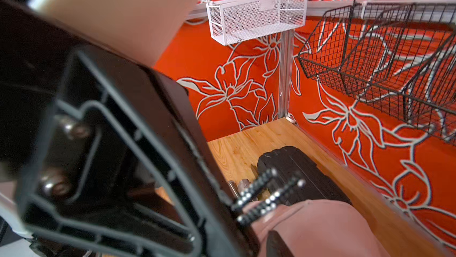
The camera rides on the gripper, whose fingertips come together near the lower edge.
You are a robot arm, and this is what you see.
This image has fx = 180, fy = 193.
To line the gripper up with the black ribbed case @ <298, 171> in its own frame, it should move 180 mm right and 201 mm down.
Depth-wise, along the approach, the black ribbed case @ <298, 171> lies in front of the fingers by 335 mm.
